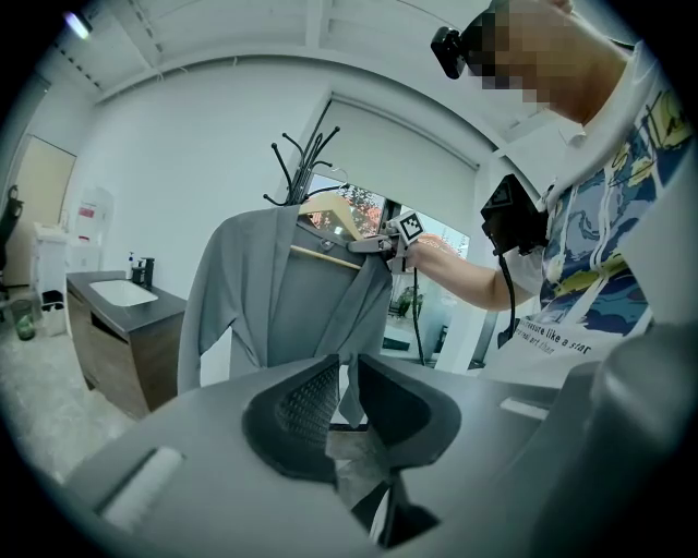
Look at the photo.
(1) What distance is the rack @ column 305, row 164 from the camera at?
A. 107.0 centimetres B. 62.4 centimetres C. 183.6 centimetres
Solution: B
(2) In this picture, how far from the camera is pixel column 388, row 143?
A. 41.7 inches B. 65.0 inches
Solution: A
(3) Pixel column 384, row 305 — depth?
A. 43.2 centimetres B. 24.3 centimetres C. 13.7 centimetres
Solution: A
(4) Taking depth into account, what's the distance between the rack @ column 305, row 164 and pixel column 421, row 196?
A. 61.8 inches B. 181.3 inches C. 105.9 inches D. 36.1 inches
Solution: D
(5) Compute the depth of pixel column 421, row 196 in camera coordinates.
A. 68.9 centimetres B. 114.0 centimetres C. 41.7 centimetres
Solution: B
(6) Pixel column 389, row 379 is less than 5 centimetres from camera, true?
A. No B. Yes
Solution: A
